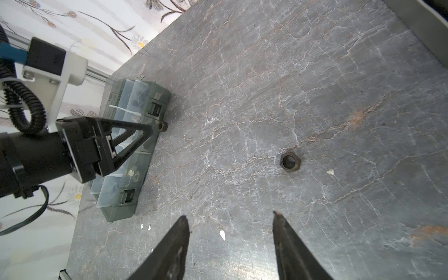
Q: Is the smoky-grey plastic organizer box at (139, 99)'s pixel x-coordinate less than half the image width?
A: yes
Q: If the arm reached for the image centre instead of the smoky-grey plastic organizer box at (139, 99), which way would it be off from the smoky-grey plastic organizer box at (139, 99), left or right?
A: right
